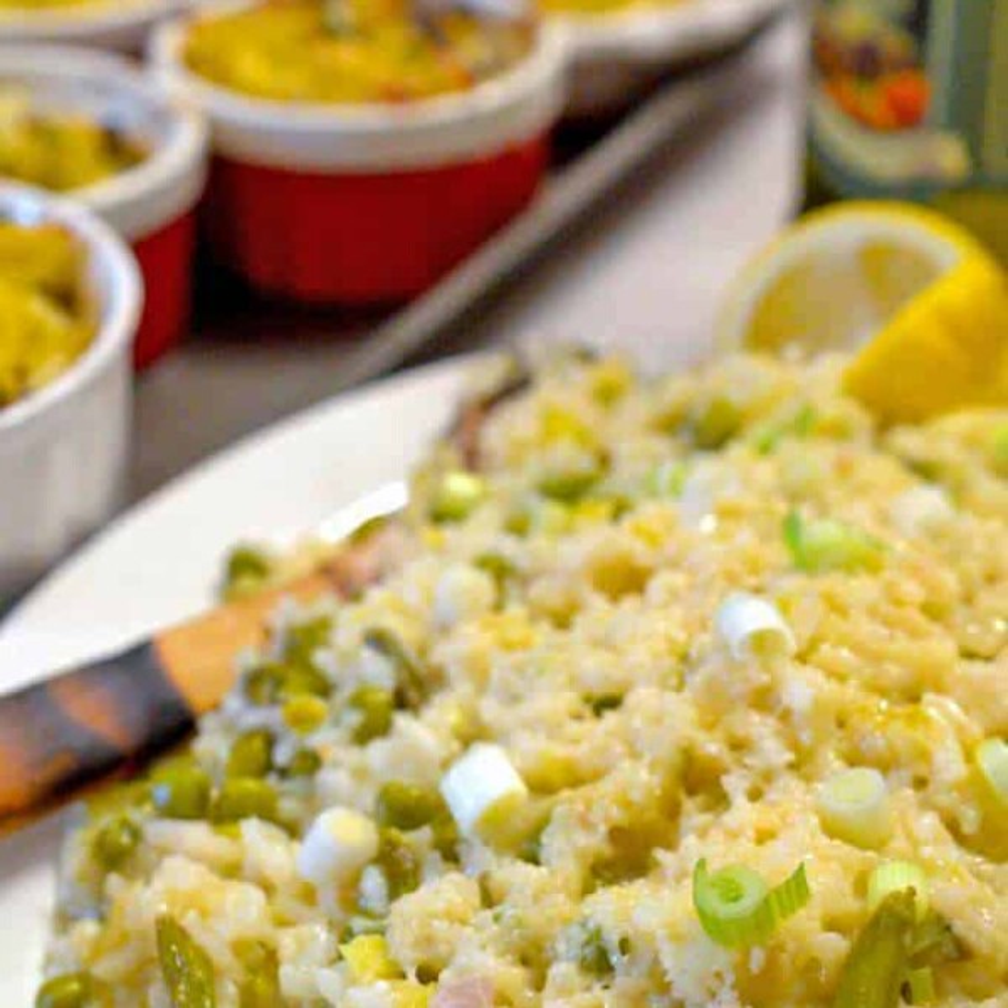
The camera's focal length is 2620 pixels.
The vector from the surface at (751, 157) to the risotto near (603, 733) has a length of four hundred thirty-two millimetres.
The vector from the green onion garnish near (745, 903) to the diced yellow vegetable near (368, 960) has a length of sixty-three millimetres.
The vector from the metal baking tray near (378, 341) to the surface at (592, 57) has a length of one hundred seventy-nine millimetres.
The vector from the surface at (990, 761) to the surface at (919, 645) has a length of twenty-nine millimetres.
